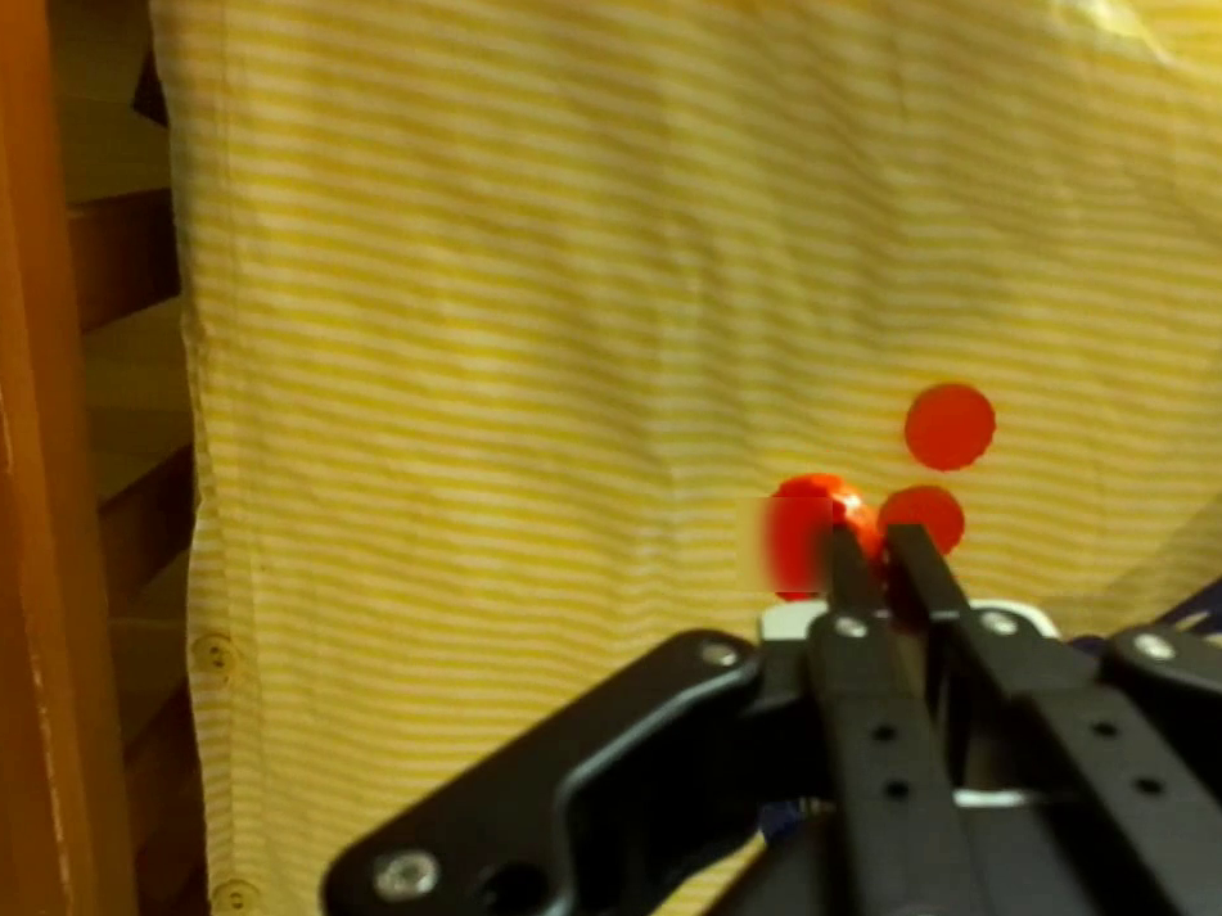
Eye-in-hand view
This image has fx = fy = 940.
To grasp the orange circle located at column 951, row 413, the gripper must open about 0.03 m.
